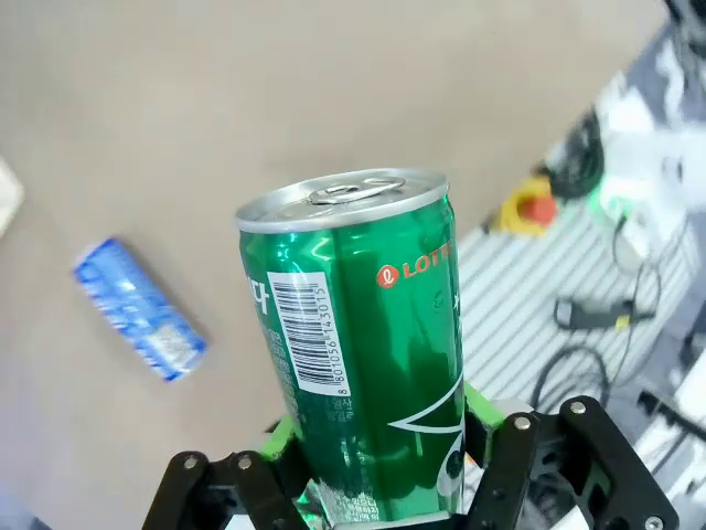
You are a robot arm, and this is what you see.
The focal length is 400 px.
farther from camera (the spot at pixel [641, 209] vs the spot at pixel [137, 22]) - The spot at pixel [641, 209].
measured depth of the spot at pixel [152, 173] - 0.33 m.
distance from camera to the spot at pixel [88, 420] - 0.35 m.
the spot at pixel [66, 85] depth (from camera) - 0.29 m.
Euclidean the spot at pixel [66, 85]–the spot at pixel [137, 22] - 0.09 m.
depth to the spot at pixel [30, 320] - 0.32 m.
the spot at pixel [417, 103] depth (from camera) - 0.36 m.
